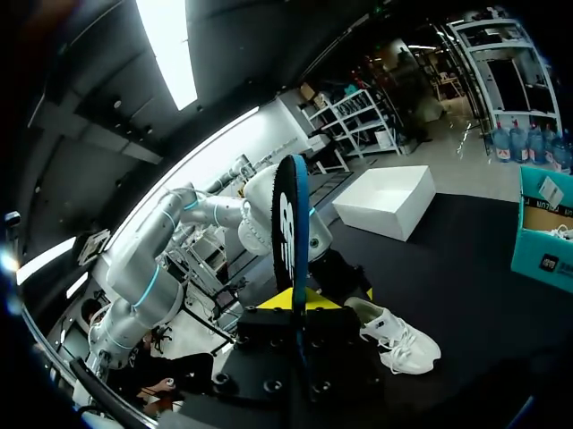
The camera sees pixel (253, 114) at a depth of 416.3cm.
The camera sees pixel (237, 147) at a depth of 411.1cm.
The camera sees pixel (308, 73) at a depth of 373.9cm.
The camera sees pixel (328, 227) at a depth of 101.1cm.
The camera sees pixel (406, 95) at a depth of 338.8cm.
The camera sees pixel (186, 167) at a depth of 378.6cm.
